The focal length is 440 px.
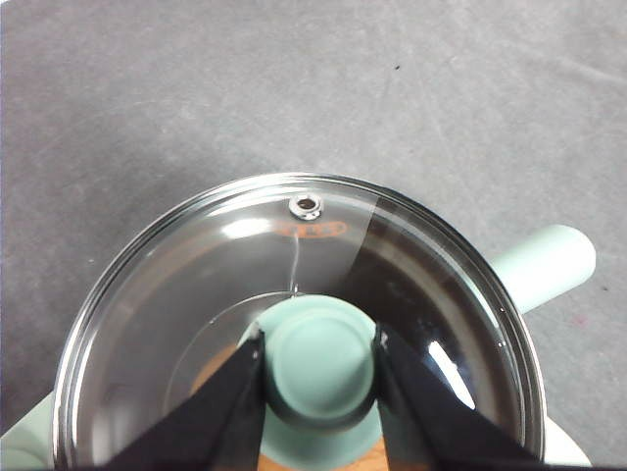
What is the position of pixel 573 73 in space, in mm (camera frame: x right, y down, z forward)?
(245, -158, 433)

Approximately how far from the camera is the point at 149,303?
0.517ft

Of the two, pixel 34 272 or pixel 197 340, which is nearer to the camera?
pixel 197 340

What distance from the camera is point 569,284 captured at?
0.706 ft

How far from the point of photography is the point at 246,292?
17.3cm

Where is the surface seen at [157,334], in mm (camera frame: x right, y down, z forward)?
(-57, 34, 157)

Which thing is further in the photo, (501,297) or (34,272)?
(34,272)

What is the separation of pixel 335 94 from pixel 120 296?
28.7 cm

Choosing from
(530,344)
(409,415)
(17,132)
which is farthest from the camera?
(17,132)

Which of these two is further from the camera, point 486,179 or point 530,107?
point 530,107

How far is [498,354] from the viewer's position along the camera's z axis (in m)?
0.161

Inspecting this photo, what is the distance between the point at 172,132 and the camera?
13.90 inches

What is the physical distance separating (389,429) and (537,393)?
7.8cm

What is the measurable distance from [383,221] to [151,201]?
8.29 inches

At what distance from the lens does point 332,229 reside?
0.180 m

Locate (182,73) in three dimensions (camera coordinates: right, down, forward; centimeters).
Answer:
(-11.7, -13.8, 37.8)

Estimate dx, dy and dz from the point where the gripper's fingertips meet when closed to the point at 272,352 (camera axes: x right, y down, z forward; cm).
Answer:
(-1.3, -0.1, -1.3)

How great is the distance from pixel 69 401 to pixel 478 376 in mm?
137

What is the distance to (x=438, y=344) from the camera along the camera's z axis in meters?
0.167

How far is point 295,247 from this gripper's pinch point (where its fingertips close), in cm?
6.2

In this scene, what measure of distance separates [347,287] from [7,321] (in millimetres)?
238

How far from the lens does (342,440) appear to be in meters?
0.117

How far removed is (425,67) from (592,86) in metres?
0.164

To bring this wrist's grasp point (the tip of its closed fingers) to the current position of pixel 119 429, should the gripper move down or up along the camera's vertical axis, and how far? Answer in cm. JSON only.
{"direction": "down", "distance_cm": 3.2}

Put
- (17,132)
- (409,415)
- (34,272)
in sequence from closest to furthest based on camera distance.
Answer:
(409,415) < (34,272) < (17,132)

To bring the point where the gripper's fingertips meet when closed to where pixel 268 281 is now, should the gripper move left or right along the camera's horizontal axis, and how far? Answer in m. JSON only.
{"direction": "left", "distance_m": 0.022}

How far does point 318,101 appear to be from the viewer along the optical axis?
1.258 ft
